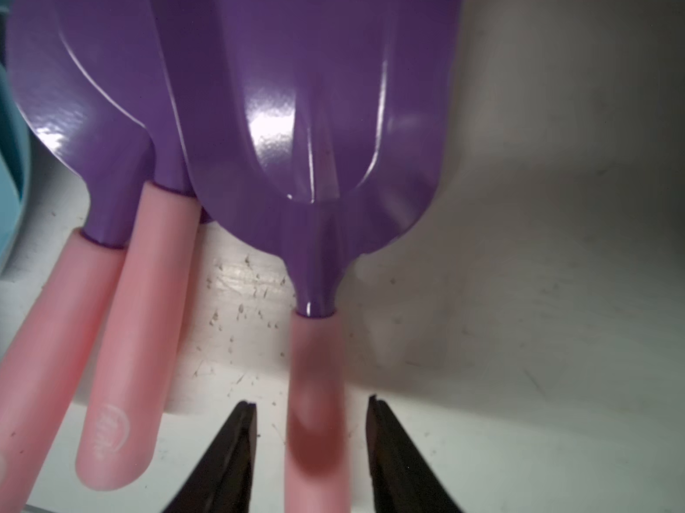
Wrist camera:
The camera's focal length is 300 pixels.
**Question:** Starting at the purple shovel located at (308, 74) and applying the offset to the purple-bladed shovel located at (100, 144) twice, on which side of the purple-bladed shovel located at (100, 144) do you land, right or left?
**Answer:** left

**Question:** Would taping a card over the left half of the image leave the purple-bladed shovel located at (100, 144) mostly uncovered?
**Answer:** no

